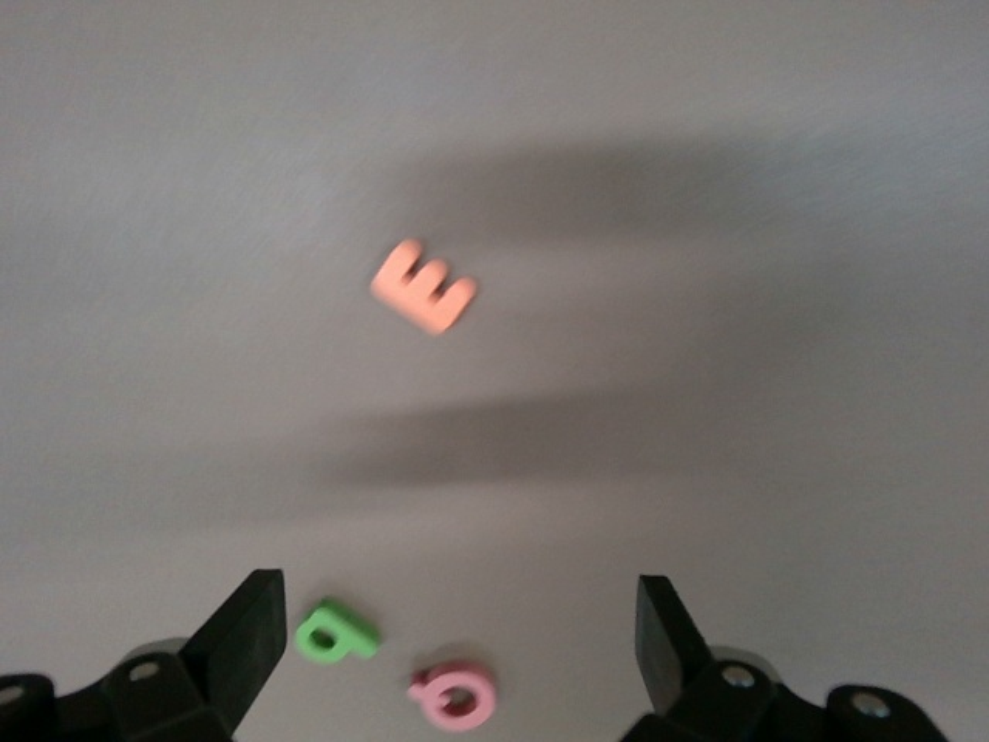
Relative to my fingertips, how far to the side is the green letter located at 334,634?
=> 62 millimeters left.
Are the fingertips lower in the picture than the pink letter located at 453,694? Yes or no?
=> No.
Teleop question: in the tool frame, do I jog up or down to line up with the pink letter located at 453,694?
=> Down.
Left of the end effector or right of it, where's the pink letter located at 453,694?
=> Left.
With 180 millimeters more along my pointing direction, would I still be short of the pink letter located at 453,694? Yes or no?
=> No.
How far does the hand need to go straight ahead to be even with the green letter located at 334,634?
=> 92 millimeters.
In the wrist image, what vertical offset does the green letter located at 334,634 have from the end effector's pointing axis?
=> 59 millimeters down.
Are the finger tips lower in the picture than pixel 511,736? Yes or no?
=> No.
